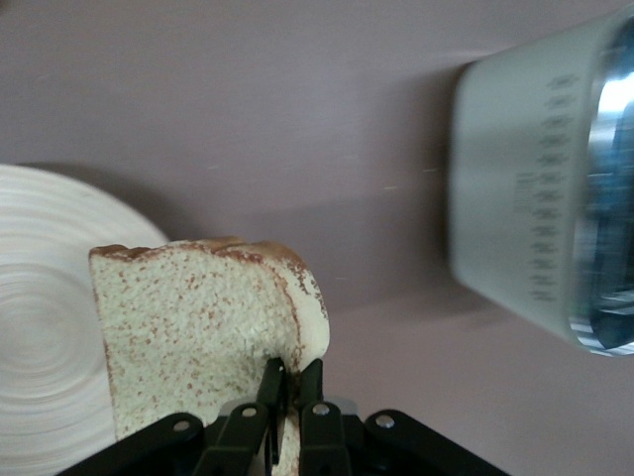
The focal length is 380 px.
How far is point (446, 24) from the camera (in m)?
0.379
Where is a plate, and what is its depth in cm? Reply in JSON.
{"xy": [50, 328], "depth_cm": 34.4}
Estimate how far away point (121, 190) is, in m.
0.340
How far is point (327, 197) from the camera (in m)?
0.387
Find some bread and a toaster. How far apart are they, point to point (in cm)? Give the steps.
Bread: pixel (198, 317), depth ≈ 16.6 cm
Toaster: pixel (535, 213), depth ≈ 29.6 cm
Offset across the image ≈ 22.7 cm
Depth offset = 29.6 - 16.6 = 13.0 cm
Straight-line distance = sqrt(offset across the image^2 + depth offset^2) = sqrt(22.7^2 + 13.0^2) = 26.2 cm
